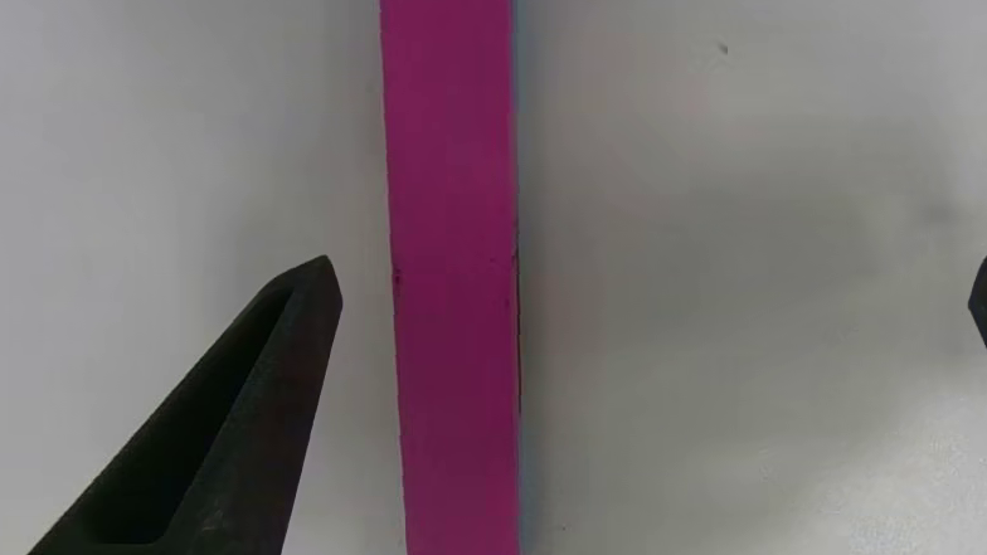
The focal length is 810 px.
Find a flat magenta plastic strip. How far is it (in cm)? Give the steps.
Pixel: (455, 287)
Edges: (392, 260), (516, 255)
Apparent span = √((516 − 392)² + (260 − 255)²) = 124 px
Physical span ≈ 1.9 cm
Depth = focal length × physical span / apparent span = 810 × 1.9 / 124 = 12.4 cm
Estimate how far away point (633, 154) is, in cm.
14.0
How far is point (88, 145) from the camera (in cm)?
14.6
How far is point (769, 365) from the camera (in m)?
0.146
